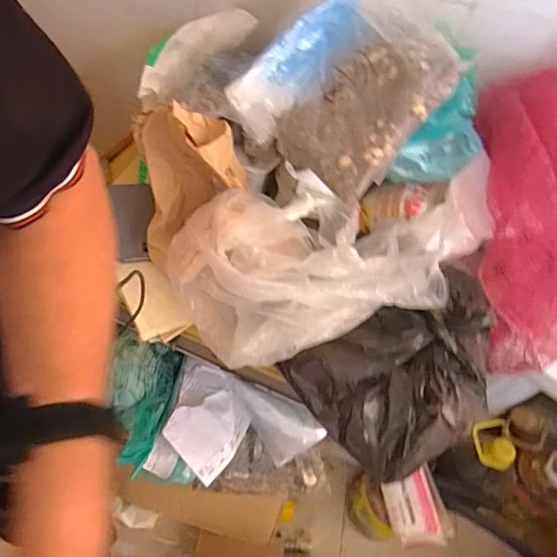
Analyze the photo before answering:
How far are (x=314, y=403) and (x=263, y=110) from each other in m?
0.398

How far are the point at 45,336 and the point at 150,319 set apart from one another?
421 mm

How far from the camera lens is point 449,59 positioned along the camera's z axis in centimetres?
62.8

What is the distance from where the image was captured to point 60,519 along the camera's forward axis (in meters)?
0.253

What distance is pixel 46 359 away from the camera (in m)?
0.280

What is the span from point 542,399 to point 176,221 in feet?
3.318

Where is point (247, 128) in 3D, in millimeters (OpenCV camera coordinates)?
(-44, -208, 641)

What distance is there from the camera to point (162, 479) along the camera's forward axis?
85.9 centimetres

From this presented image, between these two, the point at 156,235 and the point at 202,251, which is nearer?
the point at 202,251

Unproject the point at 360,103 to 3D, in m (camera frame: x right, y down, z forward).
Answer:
(0.105, -0.232, 0.619)

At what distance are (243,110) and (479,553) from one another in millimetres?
1314

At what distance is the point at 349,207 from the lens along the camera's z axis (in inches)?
24.84

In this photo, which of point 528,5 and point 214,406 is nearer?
point 528,5

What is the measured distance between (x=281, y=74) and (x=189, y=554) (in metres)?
1.136

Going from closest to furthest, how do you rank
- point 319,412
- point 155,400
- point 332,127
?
1. point 332,127
2. point 319,412
3. point 155,400

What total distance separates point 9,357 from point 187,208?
511 mm

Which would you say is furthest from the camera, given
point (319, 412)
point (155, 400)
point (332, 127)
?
point (155, 400)

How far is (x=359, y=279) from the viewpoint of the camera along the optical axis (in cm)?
61.5

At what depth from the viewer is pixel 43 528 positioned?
249 millimetres

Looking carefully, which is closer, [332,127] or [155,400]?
[332,127]

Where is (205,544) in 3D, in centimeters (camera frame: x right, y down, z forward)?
(-18.8, 64.2, 125.4)

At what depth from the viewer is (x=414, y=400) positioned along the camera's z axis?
63.2 centimetres

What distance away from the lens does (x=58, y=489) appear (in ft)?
0.842
